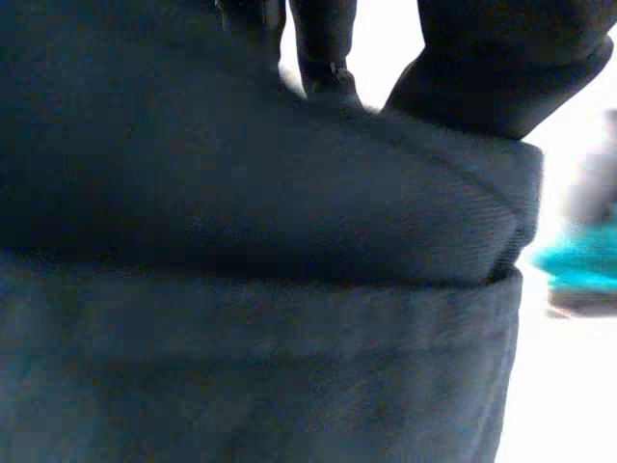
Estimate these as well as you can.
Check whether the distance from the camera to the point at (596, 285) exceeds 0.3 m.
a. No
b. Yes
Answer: b.
